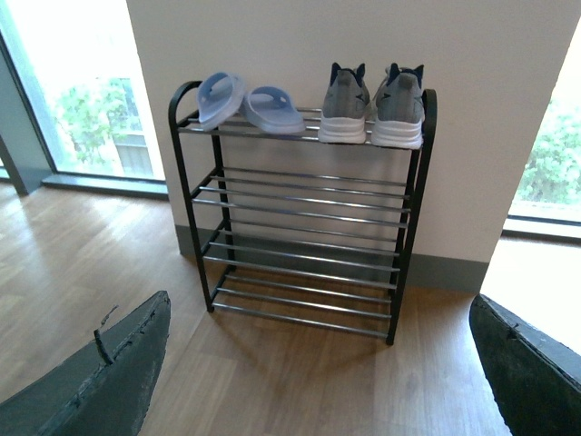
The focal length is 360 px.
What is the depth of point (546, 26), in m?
0.66
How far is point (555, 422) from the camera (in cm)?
7.2
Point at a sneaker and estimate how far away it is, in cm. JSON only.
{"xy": [346, 104], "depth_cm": 60.2}
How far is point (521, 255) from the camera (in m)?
1.17
